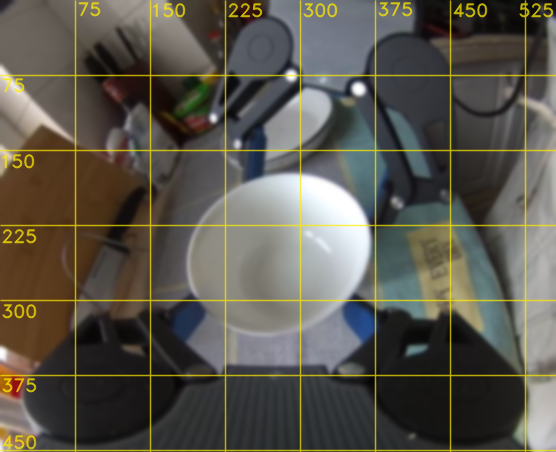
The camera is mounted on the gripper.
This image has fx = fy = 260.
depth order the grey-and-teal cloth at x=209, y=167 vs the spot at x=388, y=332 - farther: The grey-and-teal cloth at x=209, y=167.
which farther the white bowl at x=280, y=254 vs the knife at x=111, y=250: The knife.
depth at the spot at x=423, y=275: 8.4 inches.
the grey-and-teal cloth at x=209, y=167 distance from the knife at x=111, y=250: 8.9 inches.
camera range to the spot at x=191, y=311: 5.0 inches.
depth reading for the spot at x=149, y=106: 18.5 inches.
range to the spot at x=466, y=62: 15.9 inches.
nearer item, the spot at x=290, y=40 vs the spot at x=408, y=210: The spot at x=290, y=40.
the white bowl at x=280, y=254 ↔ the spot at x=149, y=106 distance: 19.4 inches.
